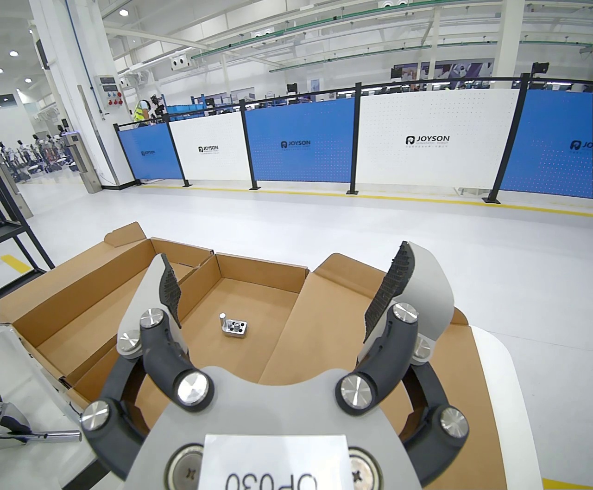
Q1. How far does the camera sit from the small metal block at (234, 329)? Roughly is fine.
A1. Roughly 0.37 m.

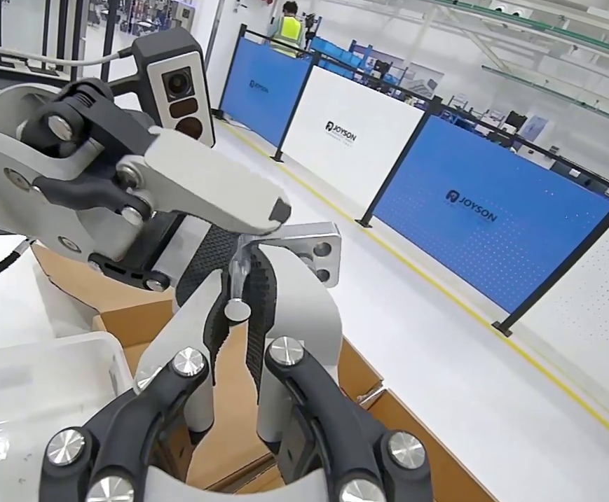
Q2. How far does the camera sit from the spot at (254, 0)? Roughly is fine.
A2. Roughly 4.39 m.

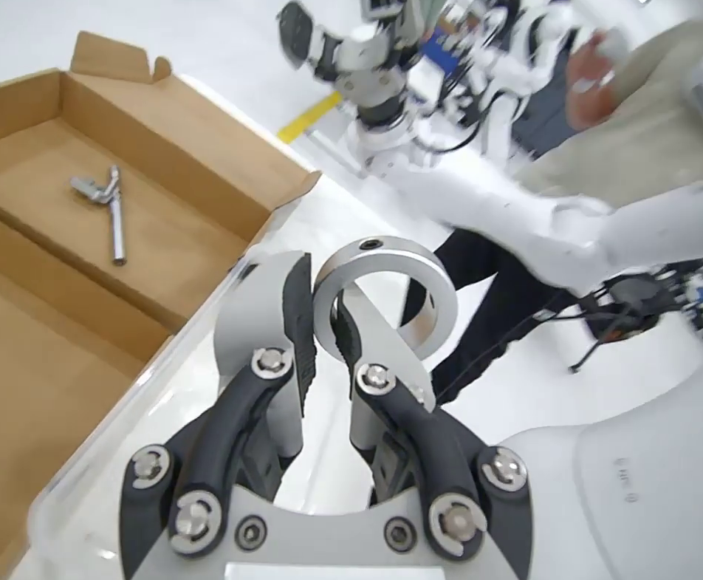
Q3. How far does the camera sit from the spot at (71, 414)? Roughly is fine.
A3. Roughly 0.26 m.

